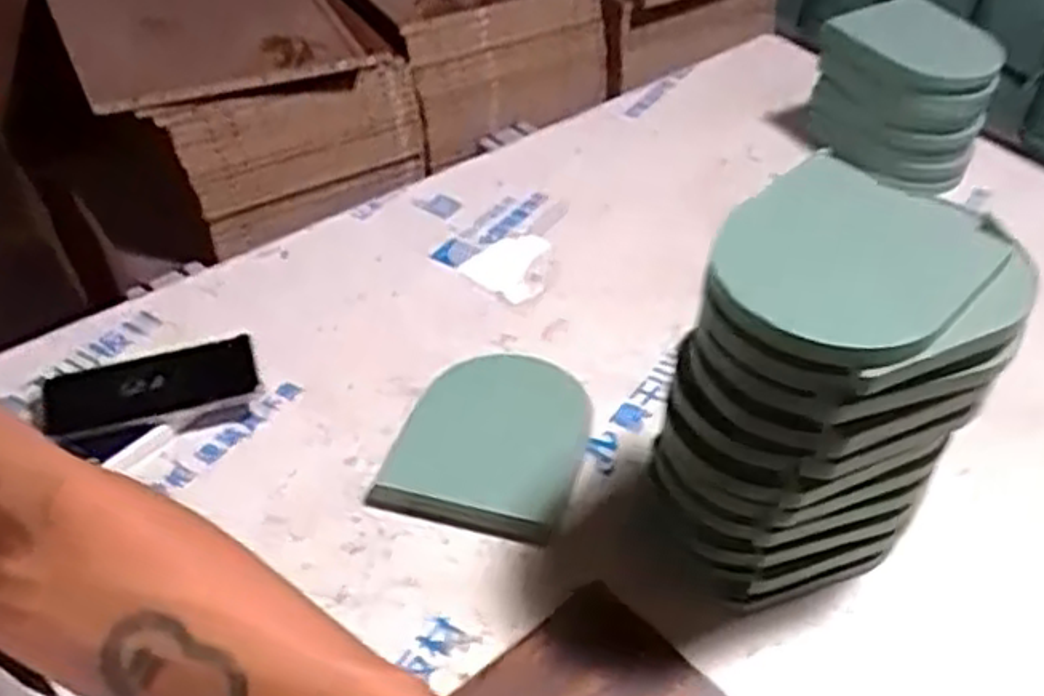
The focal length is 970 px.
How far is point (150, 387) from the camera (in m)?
0.77
